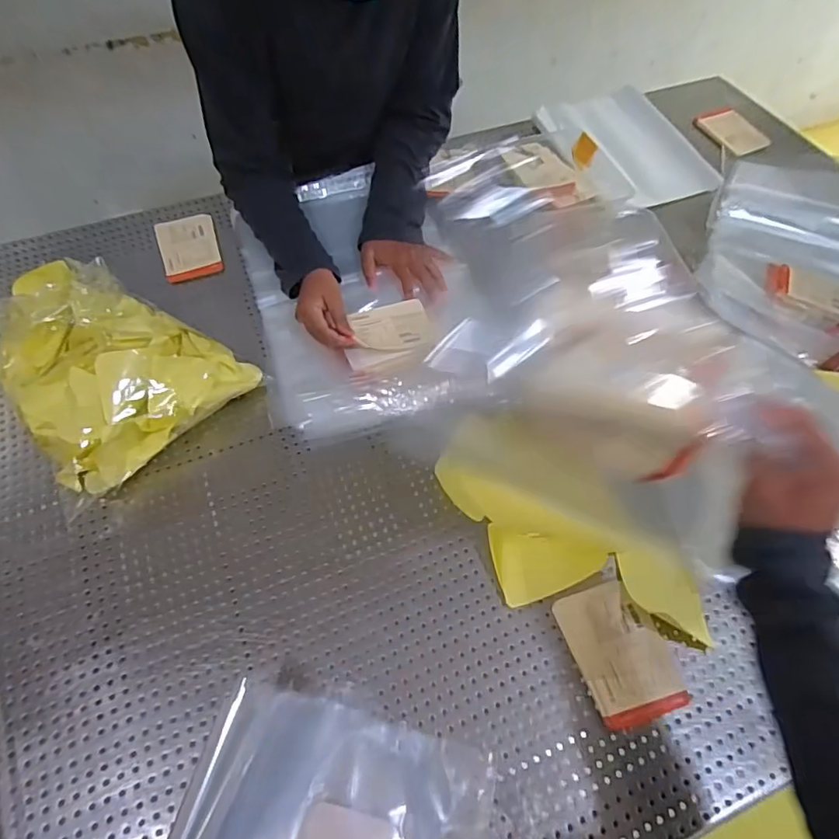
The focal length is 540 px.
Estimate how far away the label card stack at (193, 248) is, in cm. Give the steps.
Endpoints: (182, 218), (197, 278)
Physical size ≈ 10.1 cm
Size in pixels = √((197 - 182)² + (278 - 218)²) = 62 px
Distance from the camera = focal length · physical size / size in pixels = 540 · 10.1 / 62 = 88.0 cm
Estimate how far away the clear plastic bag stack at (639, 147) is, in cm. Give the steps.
Endpoints: (535, 113), (720, 182)
Physical size ≈ 35.9 cm
Size in pixels = √((720 - 535)² + (182 - 113)²) = 197 px
Distance from the camera = focal length · physical size / size in pixels = 540 · 35.9 / 197 = 98.4 cm
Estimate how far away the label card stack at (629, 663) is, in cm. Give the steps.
Endpoints: (590, 587), (652, 721)
Physical size ≈ 15.5 cm
Size in pixels = √((652 - 590)² + (721 - 587)²) = 148 px
Distance from the camera = focal length · physical size / size in pixels = 540 · 15.5 / 148 = 56.6 cm
